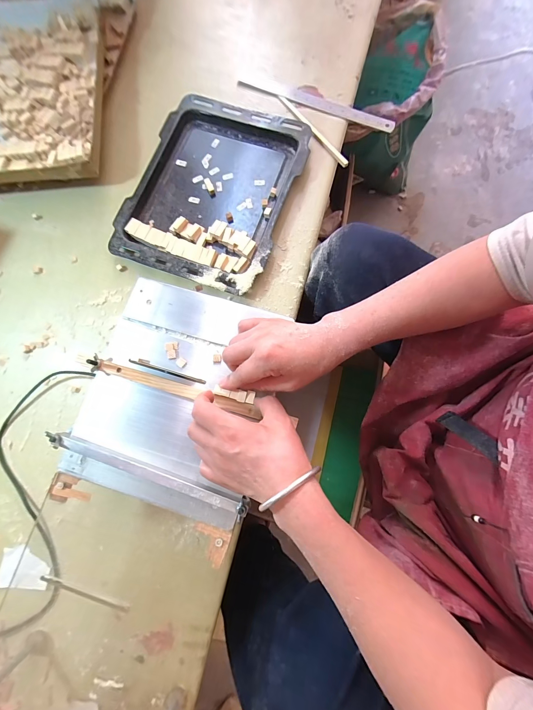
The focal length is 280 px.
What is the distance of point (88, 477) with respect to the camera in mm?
341

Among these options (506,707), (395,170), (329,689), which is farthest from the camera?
(395,170)

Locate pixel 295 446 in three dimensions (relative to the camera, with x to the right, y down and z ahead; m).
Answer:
(0.028, 0.088, 0.272)

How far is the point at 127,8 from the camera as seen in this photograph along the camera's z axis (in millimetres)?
616

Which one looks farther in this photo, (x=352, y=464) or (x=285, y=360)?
(x=352, y=464)

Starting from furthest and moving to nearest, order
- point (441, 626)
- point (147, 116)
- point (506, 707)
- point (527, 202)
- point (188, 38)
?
point (527, 202) > point (188, 38) > point (147, 116) > point (441, 626) > point (506, 707)

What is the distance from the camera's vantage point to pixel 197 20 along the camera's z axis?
64.2cm

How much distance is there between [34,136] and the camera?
0.507 metres

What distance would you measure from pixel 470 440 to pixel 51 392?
0.594m

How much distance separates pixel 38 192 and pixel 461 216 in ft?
5.042

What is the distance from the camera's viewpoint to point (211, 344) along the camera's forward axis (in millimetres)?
371

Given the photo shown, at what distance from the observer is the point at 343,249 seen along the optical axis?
0.376 meters

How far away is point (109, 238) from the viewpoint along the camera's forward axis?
489mm

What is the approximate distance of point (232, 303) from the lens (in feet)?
1.248

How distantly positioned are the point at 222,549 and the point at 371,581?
0.166 metres

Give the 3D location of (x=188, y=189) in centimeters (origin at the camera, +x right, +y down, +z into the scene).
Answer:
(-14.5, -30.8, 52.7)

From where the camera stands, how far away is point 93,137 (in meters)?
0.511

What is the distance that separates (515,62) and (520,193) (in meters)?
0.805

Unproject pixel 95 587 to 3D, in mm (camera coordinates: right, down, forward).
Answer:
(-234, 319, 388)

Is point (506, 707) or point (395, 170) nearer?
point (506, 707)

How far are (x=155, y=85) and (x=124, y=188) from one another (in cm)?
26.2

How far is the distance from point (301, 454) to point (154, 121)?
26.56 inches

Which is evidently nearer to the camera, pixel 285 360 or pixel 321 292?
pixel 285 360
